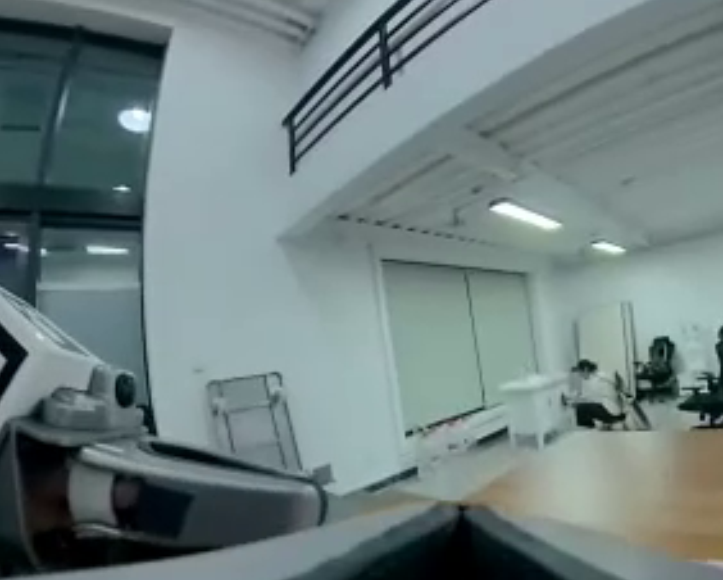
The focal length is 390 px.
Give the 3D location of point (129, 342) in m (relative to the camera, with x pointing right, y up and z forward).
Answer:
(-1.970, -0.410, 3.170)

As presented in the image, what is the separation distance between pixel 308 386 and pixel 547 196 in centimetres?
307.3

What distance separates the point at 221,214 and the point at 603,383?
4476mm

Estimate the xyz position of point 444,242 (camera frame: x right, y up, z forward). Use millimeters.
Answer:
(1118, 660, 5190)

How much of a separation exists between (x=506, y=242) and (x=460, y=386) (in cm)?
236.5

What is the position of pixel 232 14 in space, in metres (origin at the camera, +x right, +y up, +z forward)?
(-1.481, 2.852, 3.688)

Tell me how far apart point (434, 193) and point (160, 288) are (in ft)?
8.47

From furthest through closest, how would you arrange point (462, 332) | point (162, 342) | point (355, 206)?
1. point (462, 332)
2. point (355, 206)
3. point (162, 342)

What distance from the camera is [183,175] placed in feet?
11.23

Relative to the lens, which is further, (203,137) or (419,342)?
(419,342)

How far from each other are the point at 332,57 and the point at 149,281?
2543 mm

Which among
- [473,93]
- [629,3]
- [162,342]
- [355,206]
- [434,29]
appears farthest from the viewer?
[355,206]

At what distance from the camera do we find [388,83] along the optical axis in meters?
2.60

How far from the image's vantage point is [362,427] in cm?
389.0

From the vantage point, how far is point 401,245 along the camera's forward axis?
473.0 cm

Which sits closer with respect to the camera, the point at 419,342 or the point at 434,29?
the point at 434,29

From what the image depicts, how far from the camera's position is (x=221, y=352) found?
332.9 centimetres

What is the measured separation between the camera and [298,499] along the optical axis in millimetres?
152

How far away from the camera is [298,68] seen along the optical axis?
4.17m

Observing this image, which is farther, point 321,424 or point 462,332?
point 462,332

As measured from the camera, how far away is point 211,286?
11.202ft

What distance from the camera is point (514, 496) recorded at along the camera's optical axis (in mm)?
652

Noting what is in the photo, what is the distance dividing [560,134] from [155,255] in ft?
11.18
